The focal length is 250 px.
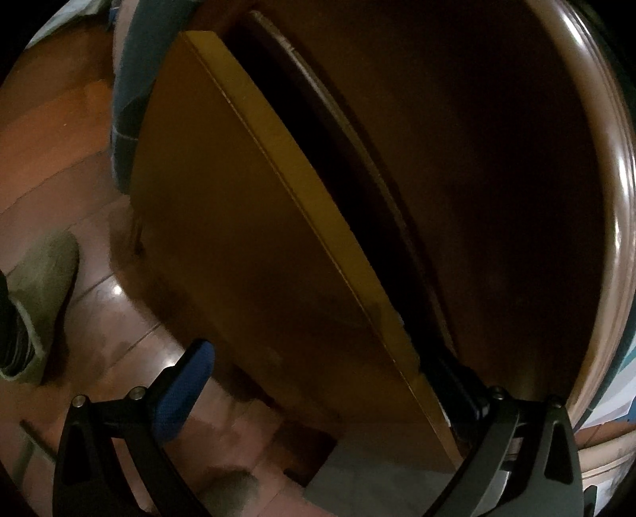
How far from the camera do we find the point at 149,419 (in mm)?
55

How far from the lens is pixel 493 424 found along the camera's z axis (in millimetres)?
50

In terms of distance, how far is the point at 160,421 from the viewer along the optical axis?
0.197 ft

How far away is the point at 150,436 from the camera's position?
1.96 inches
